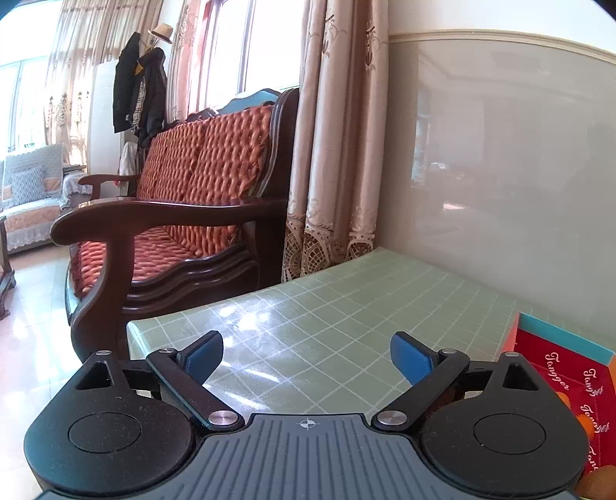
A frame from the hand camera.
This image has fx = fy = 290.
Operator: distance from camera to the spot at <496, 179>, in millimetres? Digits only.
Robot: 462
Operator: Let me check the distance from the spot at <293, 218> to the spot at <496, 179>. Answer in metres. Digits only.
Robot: 0.454
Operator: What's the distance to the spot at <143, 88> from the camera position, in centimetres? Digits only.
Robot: 148.3
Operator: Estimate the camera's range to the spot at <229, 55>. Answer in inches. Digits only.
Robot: 48.8
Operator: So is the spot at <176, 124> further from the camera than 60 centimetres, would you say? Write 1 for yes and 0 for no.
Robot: 1
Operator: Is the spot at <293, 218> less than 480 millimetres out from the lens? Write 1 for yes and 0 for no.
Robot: 0
